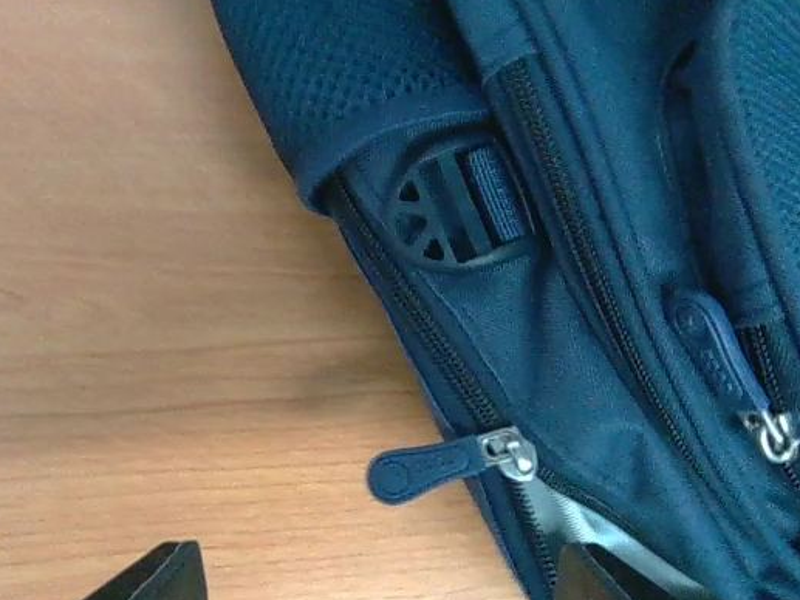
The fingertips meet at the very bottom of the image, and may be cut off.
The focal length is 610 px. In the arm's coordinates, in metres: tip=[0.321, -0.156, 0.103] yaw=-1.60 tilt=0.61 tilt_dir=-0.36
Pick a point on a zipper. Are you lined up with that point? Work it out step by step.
Zipper: at (522, 88)
Spot straight below the gripper: (314, 517)
Offset right in the image ~ 0.037 m
Offset up in the image ~ 0.100 m
Image right, in the arm's axes = (cos(yaw), sin(yaw)) = (cos(-1.60), sin(-1.60)) = (-0.029, -1.000)
Image up, in the arm's axes = (-sin(yaw), cos(yaw)) = (1.000, -0.029)
Move = offset right * image right + offset up * image up = 0.037 * (-0.029, -1.000) + 0.100 * (1.000, -0.029) = (0.099, -0.040) m
Target = tip + move = (0.321, -0.156) + (0.099, -0.040) = (0.420, -0.196) m
Distance to move = sqrt(0.099**2 + (-0.040)**2) = 0.107 m
Lined up (within 0.02 m)? 0.107 >= 0.02, so no
